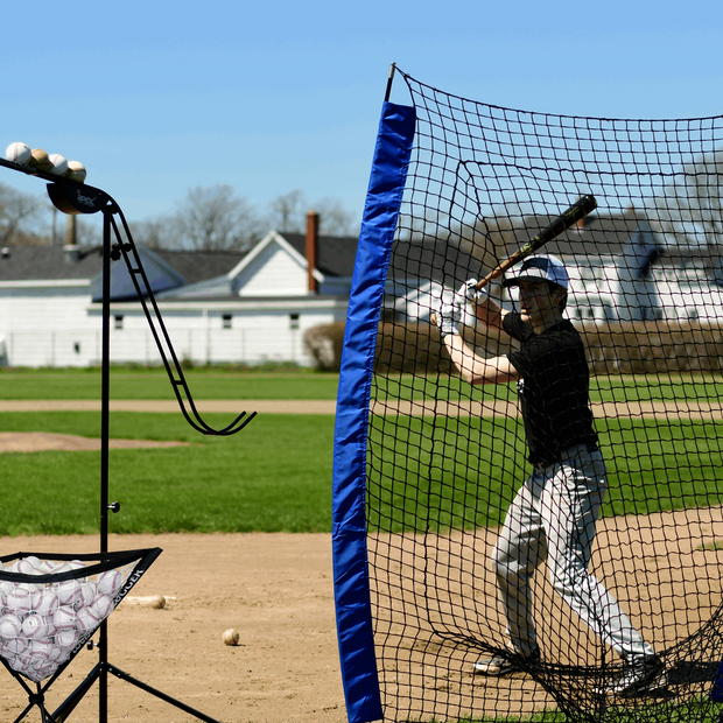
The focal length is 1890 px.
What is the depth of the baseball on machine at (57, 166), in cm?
712.5
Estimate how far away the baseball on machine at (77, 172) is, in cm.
730.9
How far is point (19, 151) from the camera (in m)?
6.762
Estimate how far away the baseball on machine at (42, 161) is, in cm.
695.3
